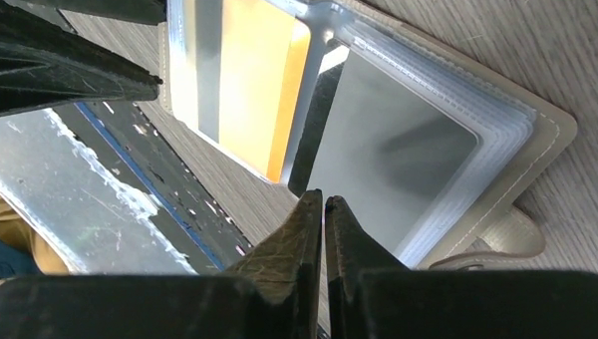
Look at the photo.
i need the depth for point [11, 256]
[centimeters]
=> Roughly 97.0 centimeters.
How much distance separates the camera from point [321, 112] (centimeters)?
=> Roughly 15.4 centimeters.
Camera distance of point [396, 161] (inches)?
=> Roughly 5.8 inches.
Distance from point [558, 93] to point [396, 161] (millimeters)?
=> Roughly 55 millimeters.
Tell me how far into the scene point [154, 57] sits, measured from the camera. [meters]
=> Roughly 0.214 meters.
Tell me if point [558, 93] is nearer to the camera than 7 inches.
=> Yes.
